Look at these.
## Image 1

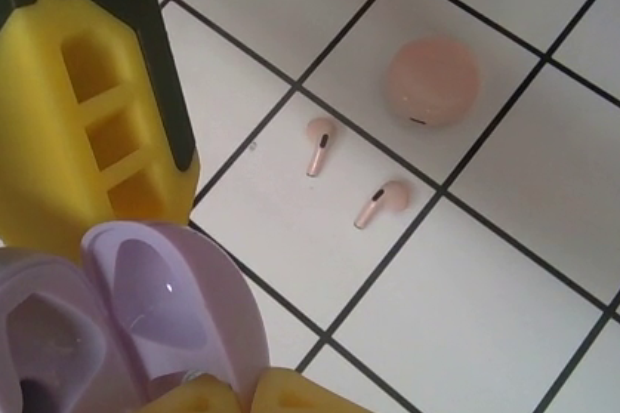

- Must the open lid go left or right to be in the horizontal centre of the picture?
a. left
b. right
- b.
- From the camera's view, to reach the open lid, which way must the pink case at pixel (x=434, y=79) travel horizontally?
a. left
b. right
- a.
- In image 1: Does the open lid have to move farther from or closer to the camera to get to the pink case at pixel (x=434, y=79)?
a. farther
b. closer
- a.
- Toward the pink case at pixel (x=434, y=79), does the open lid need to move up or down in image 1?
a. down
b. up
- b.
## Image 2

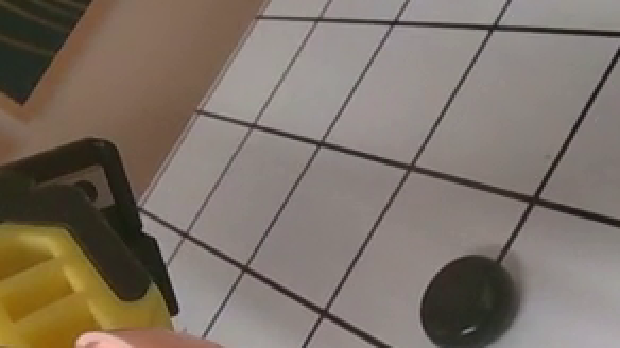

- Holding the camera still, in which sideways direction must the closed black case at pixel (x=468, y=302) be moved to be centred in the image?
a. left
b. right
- a.
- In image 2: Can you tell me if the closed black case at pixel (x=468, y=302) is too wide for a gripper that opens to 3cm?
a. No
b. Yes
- b.
